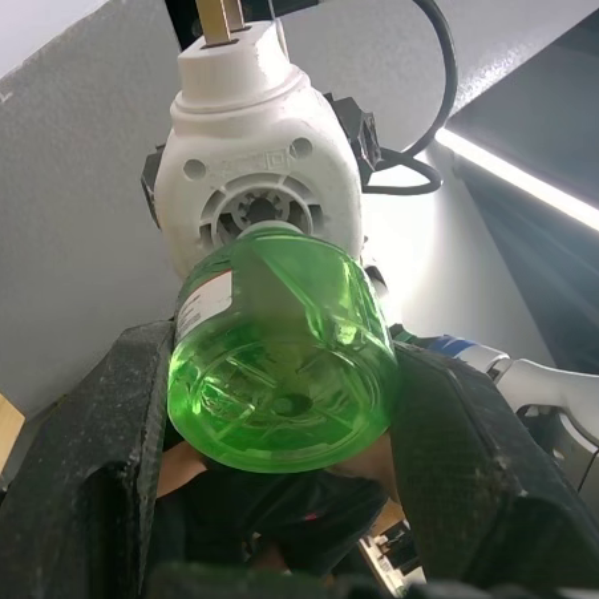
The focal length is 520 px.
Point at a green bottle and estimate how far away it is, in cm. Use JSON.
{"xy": [284, 377], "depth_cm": 9.0}
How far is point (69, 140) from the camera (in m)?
0.665
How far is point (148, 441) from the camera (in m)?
0.065
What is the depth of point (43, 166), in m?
0.677
